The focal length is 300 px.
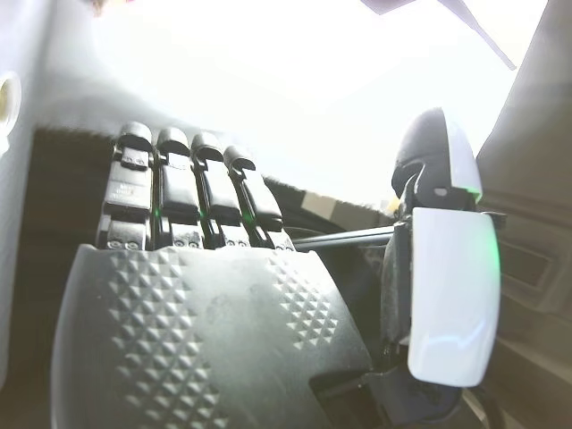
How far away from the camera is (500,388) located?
165.0 cm

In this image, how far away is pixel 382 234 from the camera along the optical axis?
512 millimetres

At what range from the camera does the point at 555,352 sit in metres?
1.453

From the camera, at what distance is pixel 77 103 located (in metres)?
0.353

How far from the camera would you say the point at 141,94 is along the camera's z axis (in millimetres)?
375

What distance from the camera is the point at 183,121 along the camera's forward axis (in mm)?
428

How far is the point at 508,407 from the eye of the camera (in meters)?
1.594
